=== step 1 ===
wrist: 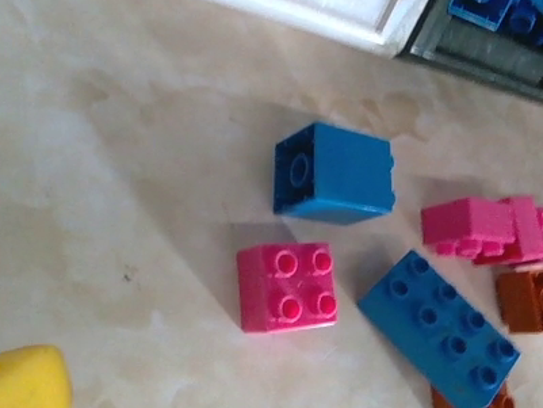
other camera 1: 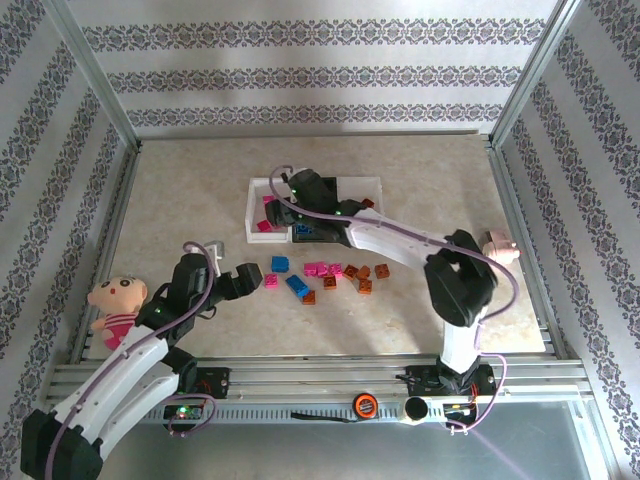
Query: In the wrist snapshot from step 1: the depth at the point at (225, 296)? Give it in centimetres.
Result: 20.6
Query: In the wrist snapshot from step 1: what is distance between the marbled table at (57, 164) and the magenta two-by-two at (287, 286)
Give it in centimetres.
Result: 9.0
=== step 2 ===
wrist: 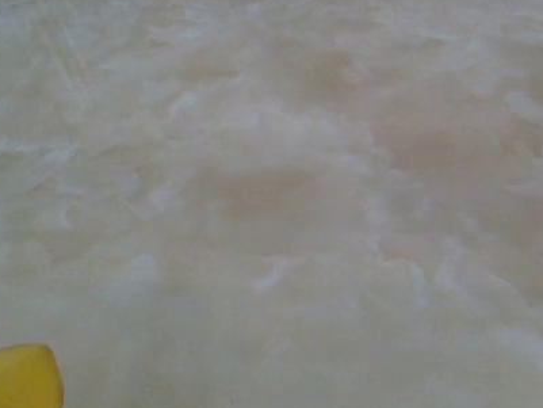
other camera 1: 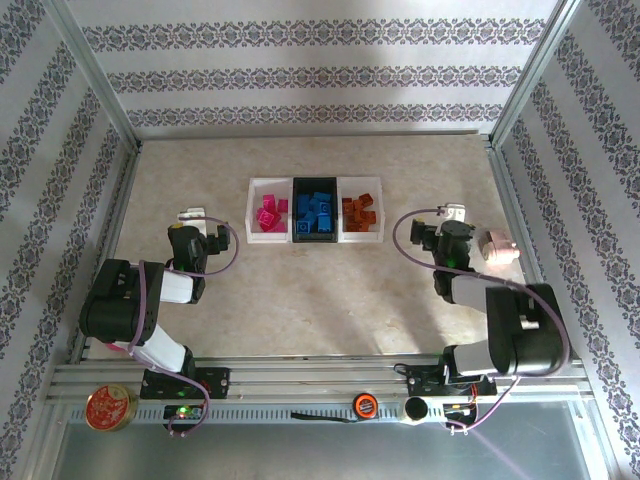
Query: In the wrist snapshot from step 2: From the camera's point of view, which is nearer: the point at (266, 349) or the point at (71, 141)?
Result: point at (266, 349)
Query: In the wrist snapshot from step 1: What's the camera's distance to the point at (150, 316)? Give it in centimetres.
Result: 19.1
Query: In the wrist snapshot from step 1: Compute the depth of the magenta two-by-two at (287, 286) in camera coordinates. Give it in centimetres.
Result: 19.8
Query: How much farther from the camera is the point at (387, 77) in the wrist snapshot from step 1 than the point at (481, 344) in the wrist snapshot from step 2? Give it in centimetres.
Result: 11.4
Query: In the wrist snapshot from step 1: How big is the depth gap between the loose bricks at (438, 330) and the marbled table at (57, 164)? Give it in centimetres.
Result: 3.0
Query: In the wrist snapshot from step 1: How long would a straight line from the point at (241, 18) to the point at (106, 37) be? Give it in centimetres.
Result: 6.2
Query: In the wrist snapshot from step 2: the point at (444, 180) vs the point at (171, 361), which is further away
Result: point at (444, 180)
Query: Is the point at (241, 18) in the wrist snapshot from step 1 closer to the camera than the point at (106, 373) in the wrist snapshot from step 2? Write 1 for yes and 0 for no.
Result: 0
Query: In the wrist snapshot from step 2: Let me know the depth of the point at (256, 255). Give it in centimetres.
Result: 19.2
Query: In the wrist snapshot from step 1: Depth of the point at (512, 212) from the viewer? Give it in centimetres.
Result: 25.4
